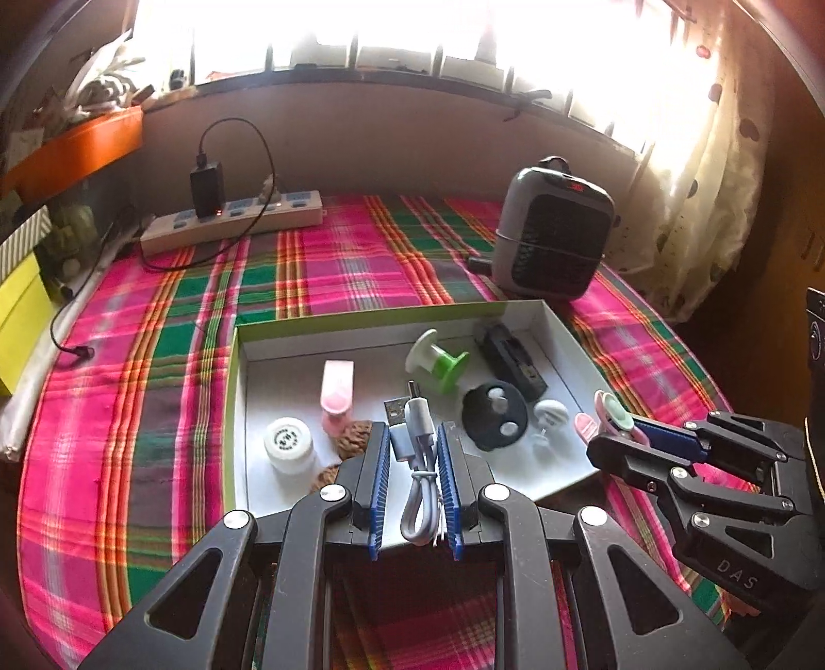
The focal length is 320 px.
Pushing the pink clip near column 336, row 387 to the power strip moves it, in depth from the camera, farther
The pink clip is the target; the vertical direction the power strip needs to travel in the image is down.
